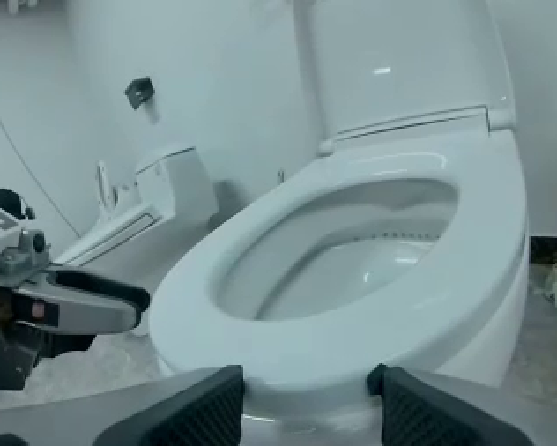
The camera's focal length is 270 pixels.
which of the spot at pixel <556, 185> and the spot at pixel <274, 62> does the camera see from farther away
For the spot at pixel <556, 185> versus the spot at pixel <274, 62>, the deeper object is the spot at pixel <274, 62>.
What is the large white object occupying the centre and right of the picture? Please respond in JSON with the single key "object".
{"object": "toilet"}
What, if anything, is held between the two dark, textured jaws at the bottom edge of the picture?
Nothing; the jaws are open.
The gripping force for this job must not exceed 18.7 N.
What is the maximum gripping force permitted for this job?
The maximum permitted gripping force is 18.7 N.
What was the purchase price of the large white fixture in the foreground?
Cannot be determined from the photo.
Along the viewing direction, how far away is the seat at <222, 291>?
The seat at <222, 291> lies at roughly 255 millimeters from the camera.
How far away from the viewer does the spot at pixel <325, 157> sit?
In this image, the depth of the spot at pixel <325, 157> is roughly 540 millimeters.
